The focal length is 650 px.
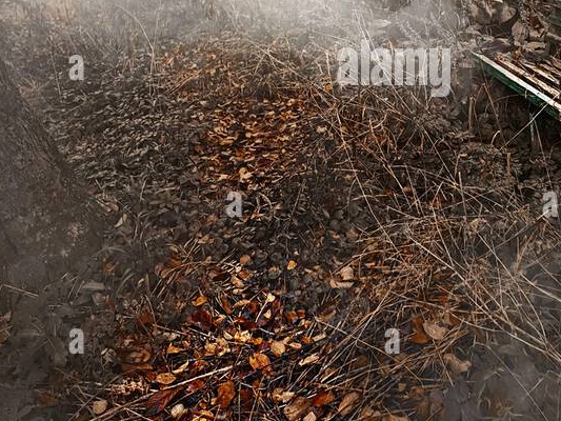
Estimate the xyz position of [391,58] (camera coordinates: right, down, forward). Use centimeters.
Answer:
(80, -110, 453)

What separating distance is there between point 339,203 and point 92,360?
1.49m

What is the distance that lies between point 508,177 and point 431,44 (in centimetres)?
157

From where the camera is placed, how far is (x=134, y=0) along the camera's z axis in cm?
828

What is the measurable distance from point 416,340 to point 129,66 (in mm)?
4178

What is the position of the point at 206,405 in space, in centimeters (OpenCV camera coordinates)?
(-28, 80, 297)

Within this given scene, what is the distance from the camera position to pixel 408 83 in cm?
429

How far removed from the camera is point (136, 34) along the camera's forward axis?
22.2ft

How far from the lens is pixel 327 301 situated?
333 centimetres

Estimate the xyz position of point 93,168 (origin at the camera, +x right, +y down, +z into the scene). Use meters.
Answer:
(-1.17, -0.30, 4.47)

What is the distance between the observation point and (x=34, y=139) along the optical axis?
3.48 m

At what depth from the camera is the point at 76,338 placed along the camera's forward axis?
126 inches

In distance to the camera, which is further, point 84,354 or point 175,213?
point 175,213

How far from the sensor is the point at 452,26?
491 cm

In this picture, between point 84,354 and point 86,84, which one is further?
point 86,84

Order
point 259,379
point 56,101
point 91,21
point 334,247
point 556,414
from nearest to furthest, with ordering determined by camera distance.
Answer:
1. point 556,414
2. point 259,379
3. point 334,247
4. point 56,101
5. point 91,21

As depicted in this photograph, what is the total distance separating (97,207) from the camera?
3.80 m

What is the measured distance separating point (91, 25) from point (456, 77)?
4266 mm

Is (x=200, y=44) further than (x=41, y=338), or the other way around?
(x=200, y=44)

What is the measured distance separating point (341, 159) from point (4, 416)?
2.15m

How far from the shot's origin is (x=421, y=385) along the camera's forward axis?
2.76m

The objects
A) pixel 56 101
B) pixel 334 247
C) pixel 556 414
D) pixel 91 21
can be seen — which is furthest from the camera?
pixel 91 21

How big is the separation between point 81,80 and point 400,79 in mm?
3098
